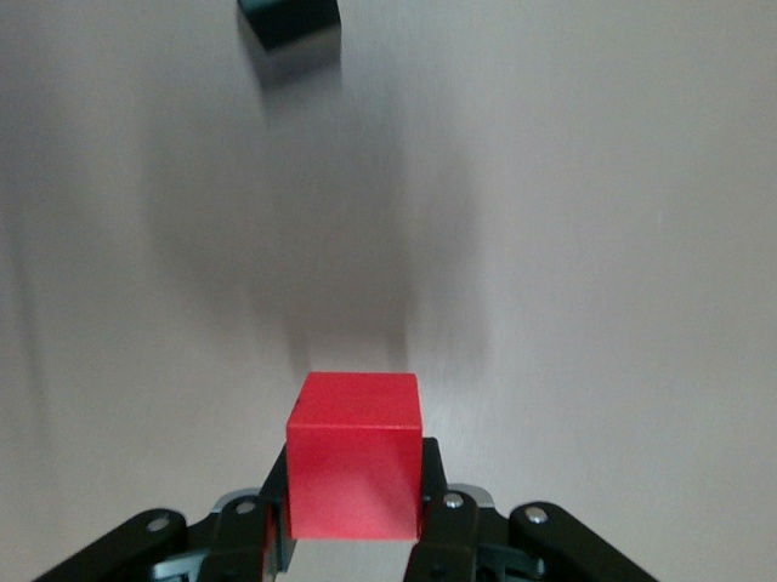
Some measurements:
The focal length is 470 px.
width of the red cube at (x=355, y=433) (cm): 4
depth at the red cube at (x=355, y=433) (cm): 12
